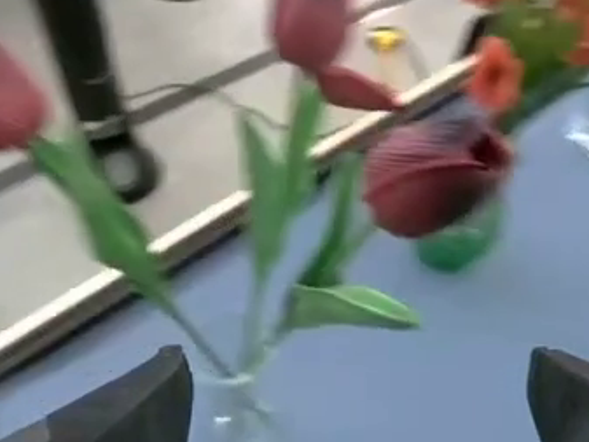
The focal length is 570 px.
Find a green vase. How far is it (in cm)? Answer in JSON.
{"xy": [453, 248], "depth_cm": 47.9}
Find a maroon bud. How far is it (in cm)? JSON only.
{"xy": [352, 91], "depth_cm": 22.6}
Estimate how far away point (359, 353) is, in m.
0.462
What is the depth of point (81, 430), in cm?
7.0
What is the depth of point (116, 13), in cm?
209.8
